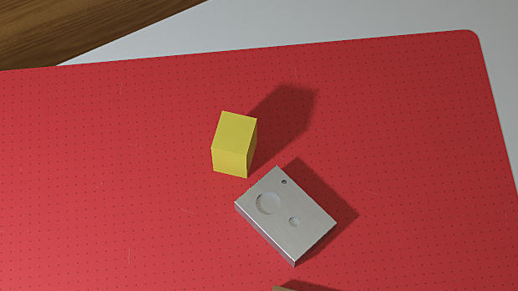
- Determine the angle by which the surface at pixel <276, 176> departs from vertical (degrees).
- about 90 degrees
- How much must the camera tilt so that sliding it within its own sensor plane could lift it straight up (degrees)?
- about 64 degrees
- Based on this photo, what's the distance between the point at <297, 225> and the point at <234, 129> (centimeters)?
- about 11 centimetres
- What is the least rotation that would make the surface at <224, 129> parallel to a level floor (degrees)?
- about 0 degrees
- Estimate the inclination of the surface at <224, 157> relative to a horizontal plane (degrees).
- about 90 degrees
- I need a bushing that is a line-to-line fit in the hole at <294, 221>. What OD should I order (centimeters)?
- about 1 centimetre
